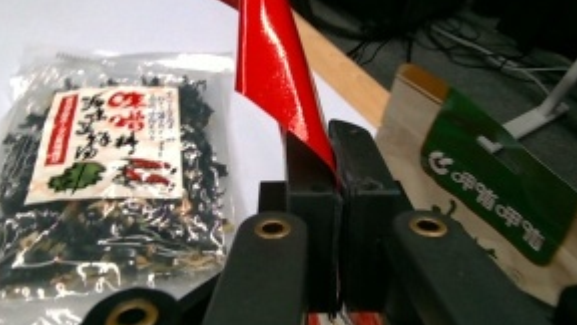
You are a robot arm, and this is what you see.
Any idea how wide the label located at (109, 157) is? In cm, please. 9.8
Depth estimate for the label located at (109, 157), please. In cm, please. 31.4
